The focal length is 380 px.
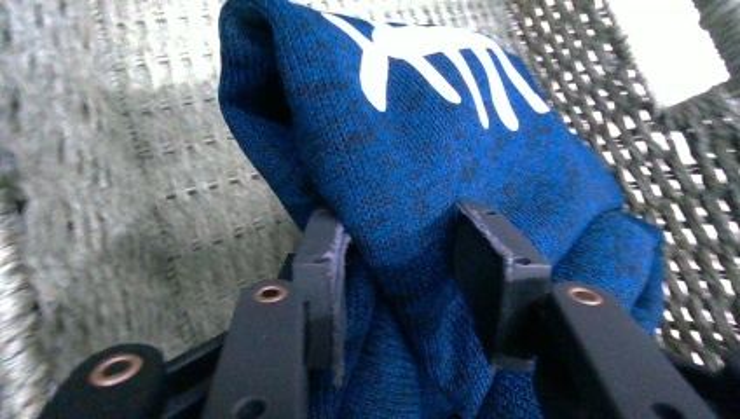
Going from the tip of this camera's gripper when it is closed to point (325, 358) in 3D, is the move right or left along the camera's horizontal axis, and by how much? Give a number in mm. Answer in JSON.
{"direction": "left", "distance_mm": 18}

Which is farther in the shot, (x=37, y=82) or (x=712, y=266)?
(x=712, y=266)

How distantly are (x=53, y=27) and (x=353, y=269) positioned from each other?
0.141 m

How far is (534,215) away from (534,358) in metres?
0.056

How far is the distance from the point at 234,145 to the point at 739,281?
26.2cm

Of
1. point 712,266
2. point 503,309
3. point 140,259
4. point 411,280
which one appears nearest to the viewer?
point 503,309

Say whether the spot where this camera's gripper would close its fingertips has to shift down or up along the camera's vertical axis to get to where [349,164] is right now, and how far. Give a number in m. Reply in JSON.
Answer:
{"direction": "up", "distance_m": 0.018}

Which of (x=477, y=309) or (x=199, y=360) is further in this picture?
(x=477, y=309)

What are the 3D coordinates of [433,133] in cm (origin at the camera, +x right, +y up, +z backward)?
(1.8, 2.1, -10.5)

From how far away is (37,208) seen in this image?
9.0 centimetres

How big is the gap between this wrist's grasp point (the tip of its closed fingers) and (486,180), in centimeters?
3.2

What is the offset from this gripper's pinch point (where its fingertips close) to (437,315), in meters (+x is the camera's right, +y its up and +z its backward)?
(0.007, -0.019, 0.017)

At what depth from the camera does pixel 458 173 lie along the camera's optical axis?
10.8 centimetres

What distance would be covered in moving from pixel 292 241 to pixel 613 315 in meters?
0.158

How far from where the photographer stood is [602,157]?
0.232 meters

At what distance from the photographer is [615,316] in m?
0.064

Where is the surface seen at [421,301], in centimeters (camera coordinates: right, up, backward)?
(1.3, -2.3, -9.5)

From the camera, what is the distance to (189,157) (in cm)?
19.6

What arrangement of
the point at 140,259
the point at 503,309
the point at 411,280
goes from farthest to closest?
1. the point at 140,259
2. the point at 411,280
3. the point at 503,309

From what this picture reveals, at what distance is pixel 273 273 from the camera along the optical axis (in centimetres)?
19.4

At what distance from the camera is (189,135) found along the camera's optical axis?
0.652ft

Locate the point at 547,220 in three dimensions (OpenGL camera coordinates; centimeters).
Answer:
(5.6, -0.3, -12.0)

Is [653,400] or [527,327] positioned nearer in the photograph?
[653,400]

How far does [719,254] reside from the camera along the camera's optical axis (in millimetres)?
186

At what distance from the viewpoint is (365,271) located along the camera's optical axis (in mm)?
94

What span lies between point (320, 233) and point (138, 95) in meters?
0.168

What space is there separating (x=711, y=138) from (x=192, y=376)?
229 mm
